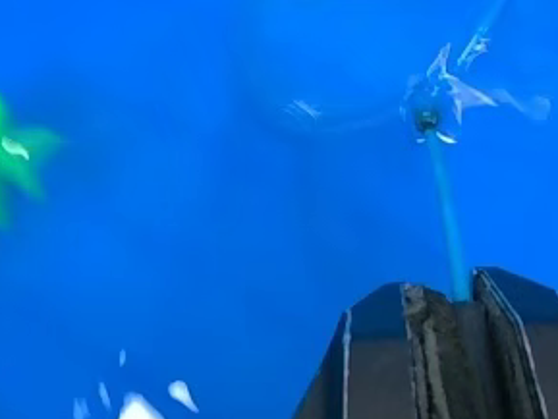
Question: Depth to the spot at x=464, y=338, please. (Unit: m) Answer in JSON.
Answer: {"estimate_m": 0.075}

Question: What is the range offset of the spot at x=4, y=257 behind the spot at x=344, y=391 (m)? Answer in JSON.
Answer: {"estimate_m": 0.115}

Question: Camera distance of the spot at x=114, y=116 (m)? Answer in JSON.
Answer: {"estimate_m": 0.183}

Question: quick q: the spot at x=58, y=134 under 0.1 metres from the cam? Answer in JSON.
Answer: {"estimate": false}

Question: depth from camera for the spot at x=431, y=43
(Unit: m) Answer in JSON.
Answer: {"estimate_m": 0.155}

Question: Tell me how far into the scene the spot at x=379, y=350 sits, measured from the camera. (Unit: m) Answer in JSON.
Answer: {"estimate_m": 0.071}

